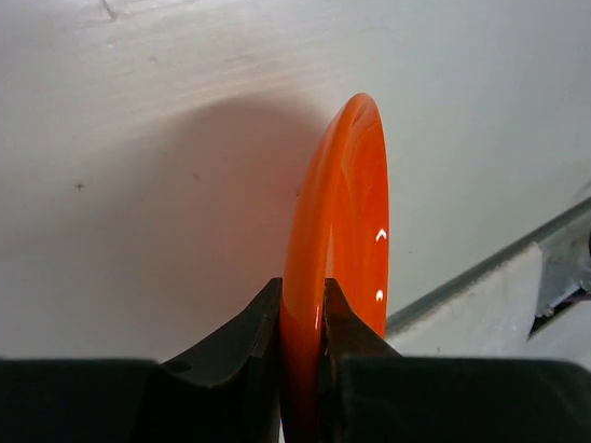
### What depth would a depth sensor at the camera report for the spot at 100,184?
0.162 m

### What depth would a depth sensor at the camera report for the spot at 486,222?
0.302 m

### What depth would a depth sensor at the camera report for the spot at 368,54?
0.199 m

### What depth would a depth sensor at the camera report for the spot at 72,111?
0.149 m

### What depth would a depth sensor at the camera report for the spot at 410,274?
0.279 m

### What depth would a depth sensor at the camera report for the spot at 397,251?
0.264 m

